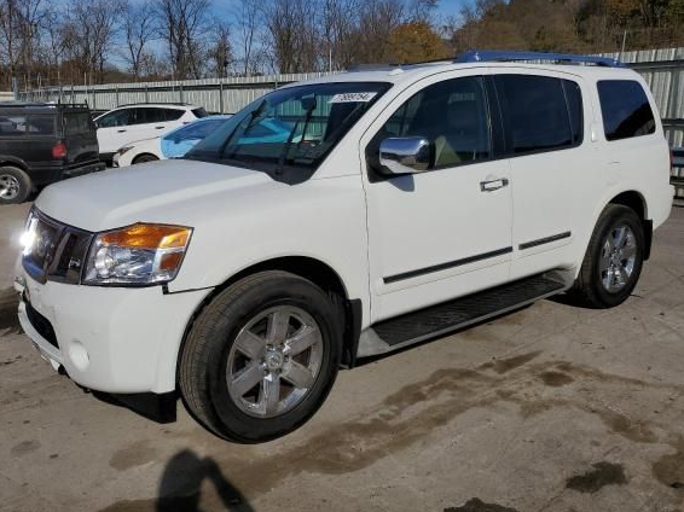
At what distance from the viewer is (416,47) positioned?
3132 cm

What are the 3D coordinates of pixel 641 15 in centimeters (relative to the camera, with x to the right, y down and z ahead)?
(2263, -1825, 4761)

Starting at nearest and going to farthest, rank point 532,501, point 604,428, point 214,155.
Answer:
point 532,501, point 604,428, point 214,155

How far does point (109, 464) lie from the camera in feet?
10.2

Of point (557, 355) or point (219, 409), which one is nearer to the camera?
point (219, 409)

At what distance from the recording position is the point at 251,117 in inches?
172

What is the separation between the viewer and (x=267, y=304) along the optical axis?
10.1ft

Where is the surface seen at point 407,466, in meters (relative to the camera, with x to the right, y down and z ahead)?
(0.32, 1.01, 3.05)

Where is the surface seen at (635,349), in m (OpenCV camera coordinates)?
(2.05, 0.65, 4.44)

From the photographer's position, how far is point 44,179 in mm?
11321

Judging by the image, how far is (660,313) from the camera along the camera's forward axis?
520cm

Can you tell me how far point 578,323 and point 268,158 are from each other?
9.28ft

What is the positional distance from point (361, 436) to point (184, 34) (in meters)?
39.9

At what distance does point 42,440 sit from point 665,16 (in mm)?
49959

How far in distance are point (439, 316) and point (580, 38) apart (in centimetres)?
4564

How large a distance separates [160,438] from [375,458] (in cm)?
114

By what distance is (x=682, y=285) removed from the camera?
19.7 ft

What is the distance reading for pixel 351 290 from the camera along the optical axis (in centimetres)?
344

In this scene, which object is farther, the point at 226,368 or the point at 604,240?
the point at 604,240

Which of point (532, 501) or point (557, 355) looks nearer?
point (532, 501)

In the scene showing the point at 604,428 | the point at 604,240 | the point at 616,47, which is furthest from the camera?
the point at 616,47

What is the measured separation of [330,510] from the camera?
2.74 metres

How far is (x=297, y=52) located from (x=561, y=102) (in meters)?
29.5
